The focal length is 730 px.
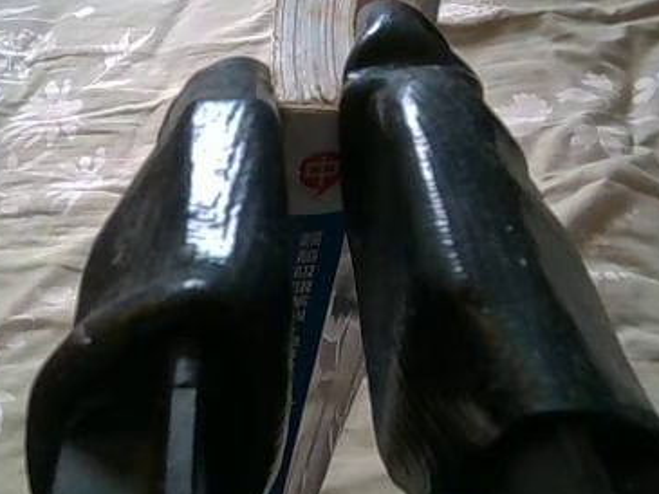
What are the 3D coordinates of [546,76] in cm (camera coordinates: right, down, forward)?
(19.1, -15.2, 64.0)

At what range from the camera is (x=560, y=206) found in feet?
1.774

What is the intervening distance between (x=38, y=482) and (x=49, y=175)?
586 mm

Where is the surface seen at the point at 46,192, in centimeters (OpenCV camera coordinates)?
(-24.5, -4.7, 60.2)

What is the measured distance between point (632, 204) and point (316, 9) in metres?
0.511

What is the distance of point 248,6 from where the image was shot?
740mm

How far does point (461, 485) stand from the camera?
78 millimetres

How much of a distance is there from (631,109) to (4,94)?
583mm

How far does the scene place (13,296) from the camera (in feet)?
1.763

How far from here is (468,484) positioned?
7.8 cm

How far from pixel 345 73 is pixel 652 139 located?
0.574 meters

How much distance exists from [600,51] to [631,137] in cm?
10.7

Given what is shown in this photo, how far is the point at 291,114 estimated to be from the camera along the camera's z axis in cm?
8.2

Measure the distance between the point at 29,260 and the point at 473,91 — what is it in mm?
545

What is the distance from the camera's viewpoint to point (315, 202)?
0.293 ft

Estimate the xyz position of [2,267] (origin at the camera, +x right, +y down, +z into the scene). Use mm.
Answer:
(-259, 17, 555)

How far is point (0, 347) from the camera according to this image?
1.677 ft

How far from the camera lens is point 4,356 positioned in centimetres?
50.6
